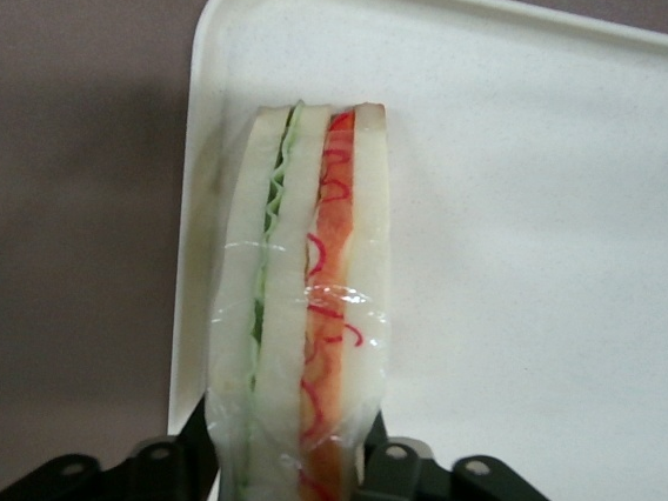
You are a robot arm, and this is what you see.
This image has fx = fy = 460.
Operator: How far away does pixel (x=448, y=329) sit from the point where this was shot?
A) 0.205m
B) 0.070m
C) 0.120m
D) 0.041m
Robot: A
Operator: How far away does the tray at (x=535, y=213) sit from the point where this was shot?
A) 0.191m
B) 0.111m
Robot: A
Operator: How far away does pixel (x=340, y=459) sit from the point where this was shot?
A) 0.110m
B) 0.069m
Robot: A
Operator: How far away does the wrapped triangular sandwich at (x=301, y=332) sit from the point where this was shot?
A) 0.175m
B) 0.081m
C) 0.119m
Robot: C
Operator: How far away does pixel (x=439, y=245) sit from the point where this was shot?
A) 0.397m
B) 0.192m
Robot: B
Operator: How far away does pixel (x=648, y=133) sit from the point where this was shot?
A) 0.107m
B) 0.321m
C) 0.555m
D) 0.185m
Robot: D
